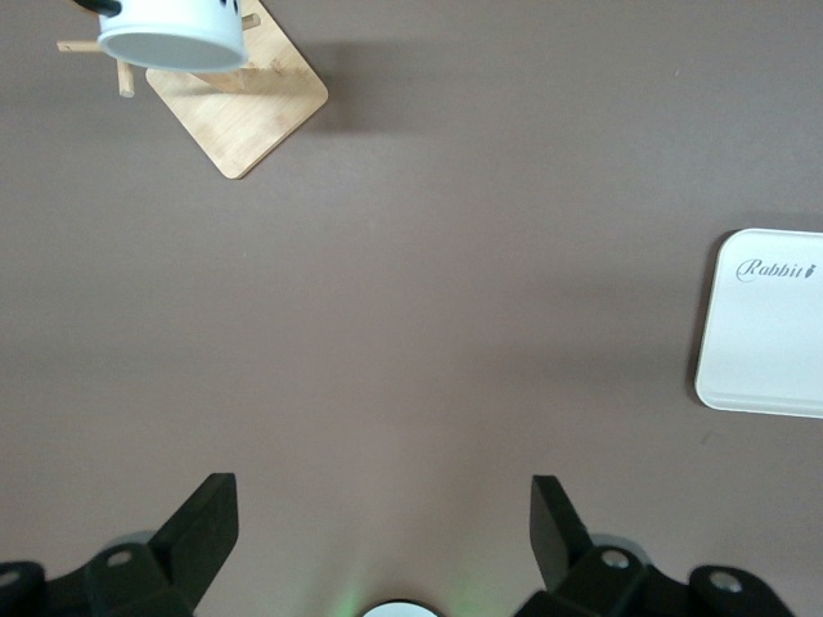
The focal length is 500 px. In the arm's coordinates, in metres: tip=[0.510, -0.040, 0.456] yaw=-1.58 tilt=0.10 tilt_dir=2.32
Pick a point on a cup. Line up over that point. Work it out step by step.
Cup: pixel (174, 31)
Going straight down, the gripper lands at: (433, 306)
Offset right in the image ≈ -0.148 m
Offset up in the image ≈ 0.217 m
Image right, in the arm's axes = (cos(yaw), sin(yaw)) = (cos(-1.58), sin(-1.58)) = (-0.009, -1.000)
Image up, in the arm's axes = (-sin(yaw), cos(yaw)) = (1.000, -0.009)
Move = offset right * image right + offset up * image up = -0.148 * (-0.009, -1.000) + 0.217 * (1.000, -0.009) = (0.218, 0.146) m
Goal = tip + move = (0.510, -0.040) + (0.218, 0.146) = (0.728, 0.106) m
Length of the move = sqrt(0.218^2 + 0.146^2) = 0.262 m
Lined up before the move (within 0.02 m)? 0.262 >= 0.02, so no
